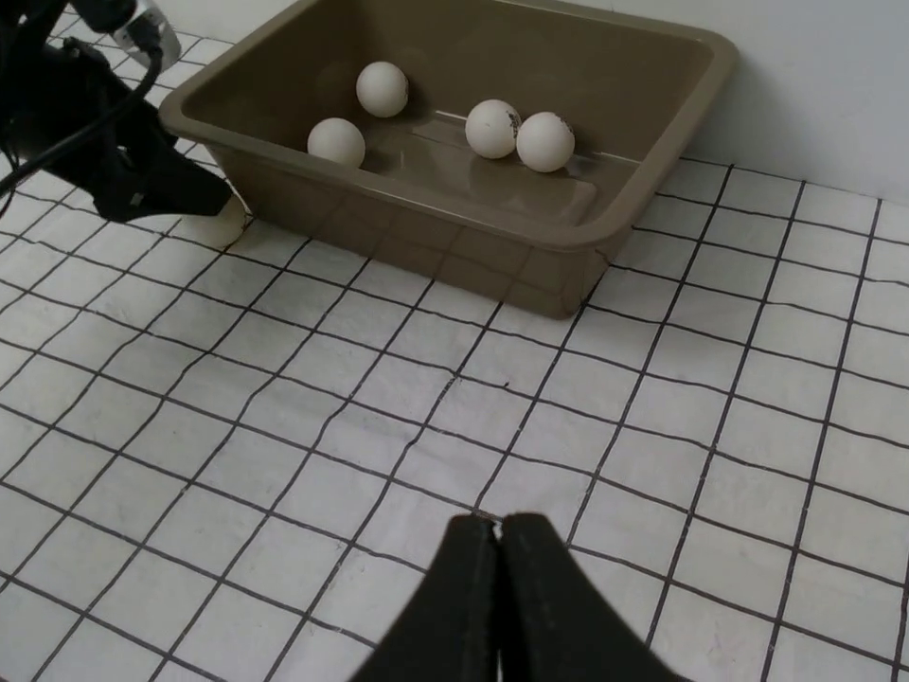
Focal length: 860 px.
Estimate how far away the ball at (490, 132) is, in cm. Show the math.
True size ≈ 4.0 cm
Edge pixels: (485, 157), (499, 100)
Apparent size = √((499 - 485)² + (157 - 100)²) = 59 px
Depth = focal length × true size / apparent size = 860 × 4.0 / 59 = 58.3 cm
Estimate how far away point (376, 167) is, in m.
0.641
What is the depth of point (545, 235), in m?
0.436
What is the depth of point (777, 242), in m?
0.551
